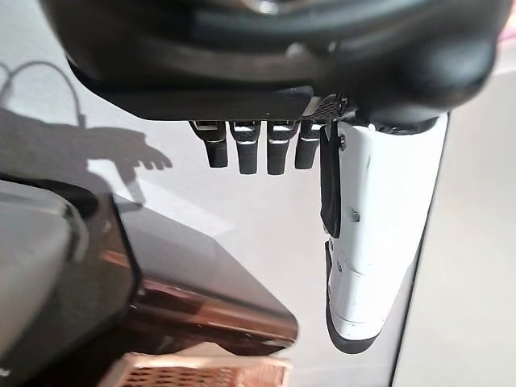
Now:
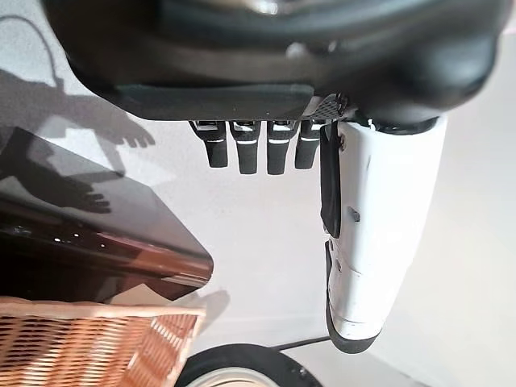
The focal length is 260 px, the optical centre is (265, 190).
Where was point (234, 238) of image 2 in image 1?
[283, 284]
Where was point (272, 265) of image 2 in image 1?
[320, 312]
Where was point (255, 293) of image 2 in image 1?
[304, 344]
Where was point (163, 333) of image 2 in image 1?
out of view
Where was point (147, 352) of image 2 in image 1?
out of view
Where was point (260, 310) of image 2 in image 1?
[308, 362]
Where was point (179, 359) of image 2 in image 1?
out of view
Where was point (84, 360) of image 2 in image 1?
out of view
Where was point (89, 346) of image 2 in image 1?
out of view
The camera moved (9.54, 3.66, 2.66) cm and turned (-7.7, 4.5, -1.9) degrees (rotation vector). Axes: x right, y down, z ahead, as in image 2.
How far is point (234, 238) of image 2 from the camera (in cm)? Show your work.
In image 1: (283, 284)
Lens distortion: small
With the camera's turn undone = (283, 284) rotated by (7.7, -4.5, 1.9) degrees = (260, 246)
Shift in x = 260 − 234 = 26 px
Pixels from centre = 260 − 265 = -5 px
Depth = (focal length × move right − pixels from centre × move ahead) ÷ shift = (260 × 9.54 − (-5) × 2.66) ÷ 26 = (2480.4 − (-13.3)) ÷ 26 = 2493.7 ÷ 26 = 95.9 cm
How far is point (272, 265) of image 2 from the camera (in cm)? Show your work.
In image 1: (320, 312)
Lens distortion: small
With the camera's turn undone = (320, 312) rotated by (7.7, -4.5, 1.9) degrees = (293, 272)
Shift in x = 293 − 272 = 21 px
Pixels from centre = 293 − 265 = 28 px
Depth = (focal length × move right − pixels from centre × move ahead) ÷ shift = (260 × 9.54 − 28 × 2.66) ÷ 21 = (2480.4 − 74.48) ÷ 21 = 2405.92 ÷ 21 = 114.6 cm
